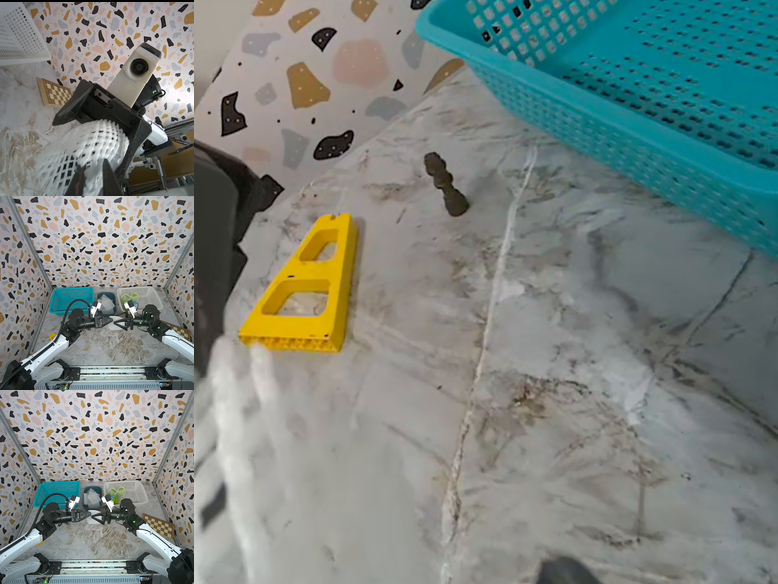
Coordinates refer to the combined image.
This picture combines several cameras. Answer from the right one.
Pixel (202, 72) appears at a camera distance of 0.146 meters.
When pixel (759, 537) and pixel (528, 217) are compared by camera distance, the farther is pixel (528, 217).
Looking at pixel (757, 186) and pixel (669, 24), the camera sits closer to pixel (757, 186).
